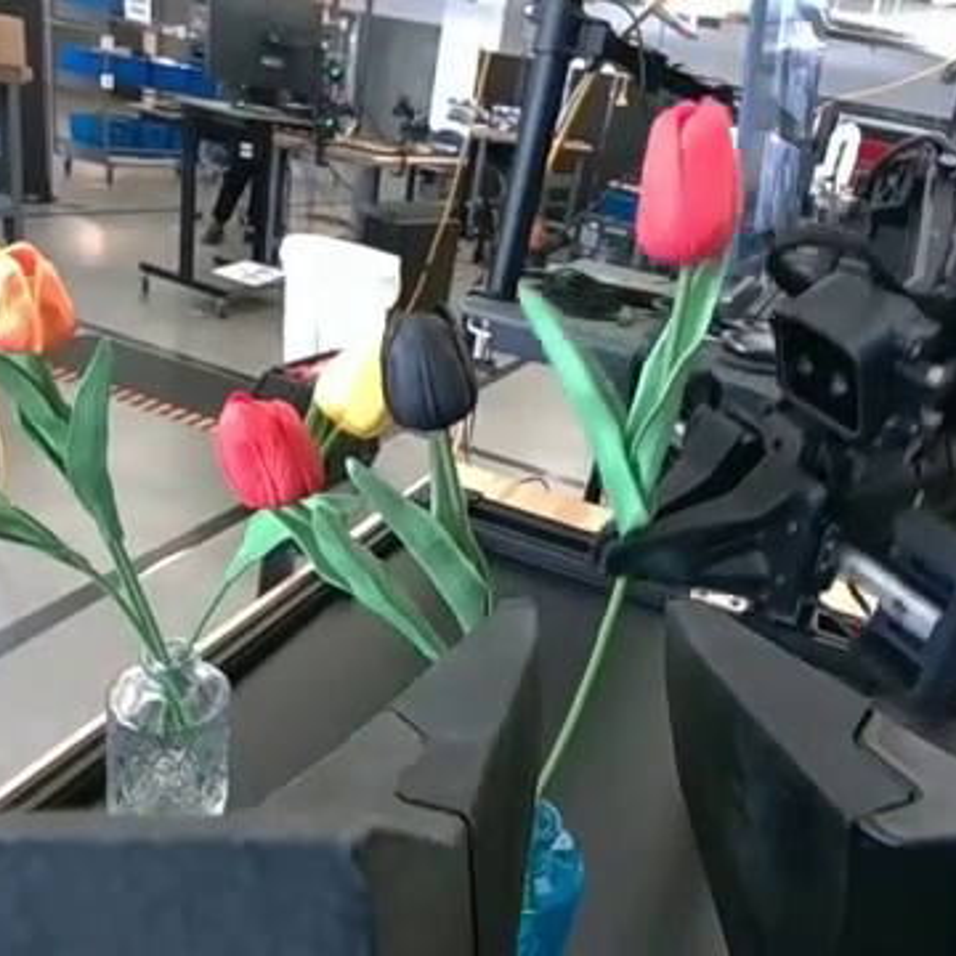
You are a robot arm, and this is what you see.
<question>Sweeping across the picture rightward, which of the dark tulip at (431,373) or the red tulip at (689,179) gets touched last?
(A) the red tulip
(B) the dark tulip</question>
<answer>(A)</answer>
<question>Taking horizontal pixel position as a number rising toward the right, does the dark tulip at (431,373) score lower than the red tulip at (689,179)?
(A) yes
(B) no</question>
<answer>(A)</answer>
